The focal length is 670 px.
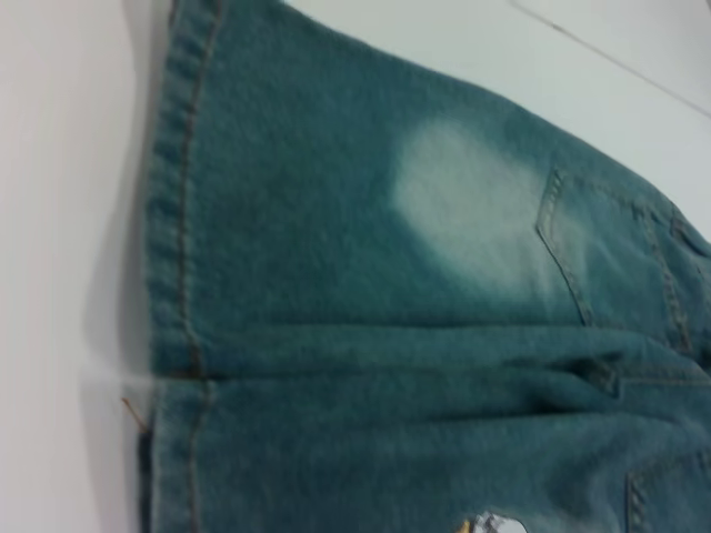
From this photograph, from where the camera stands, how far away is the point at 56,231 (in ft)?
0.693

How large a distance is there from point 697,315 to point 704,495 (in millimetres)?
120

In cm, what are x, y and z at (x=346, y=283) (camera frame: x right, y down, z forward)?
(-0.1, 0.6, 28.1)

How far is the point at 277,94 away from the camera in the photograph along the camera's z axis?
289 millimetres

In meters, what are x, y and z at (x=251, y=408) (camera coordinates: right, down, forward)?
(-0.032, 0.045, 0.221)

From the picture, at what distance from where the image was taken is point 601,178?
456 mm

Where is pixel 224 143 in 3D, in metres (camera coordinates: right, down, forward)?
(-0.048, -0.049, 0.263)

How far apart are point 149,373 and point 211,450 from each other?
0.101ft

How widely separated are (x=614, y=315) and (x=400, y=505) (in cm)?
21.5

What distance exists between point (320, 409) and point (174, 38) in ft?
0.492

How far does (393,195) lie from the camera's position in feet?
1.048

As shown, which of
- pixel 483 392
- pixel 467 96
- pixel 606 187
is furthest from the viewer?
pixel 606 187

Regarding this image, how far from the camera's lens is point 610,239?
1.422 feet

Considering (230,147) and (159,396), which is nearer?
(159,396)

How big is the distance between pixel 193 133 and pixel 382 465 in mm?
142

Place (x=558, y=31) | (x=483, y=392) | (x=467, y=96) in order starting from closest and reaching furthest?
(x=483, y=392) → (x=467, y=96) → (x=558, y=31)

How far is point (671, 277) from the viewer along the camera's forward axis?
46.0cm

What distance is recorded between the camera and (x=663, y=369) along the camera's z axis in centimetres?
36.6

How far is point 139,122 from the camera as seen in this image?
247 millimetres

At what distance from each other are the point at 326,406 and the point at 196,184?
0.307 feet

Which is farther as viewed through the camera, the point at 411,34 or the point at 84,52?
the point at 411,34

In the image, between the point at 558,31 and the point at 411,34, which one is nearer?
the point at 411,34

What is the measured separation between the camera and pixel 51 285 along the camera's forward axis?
0.670ft
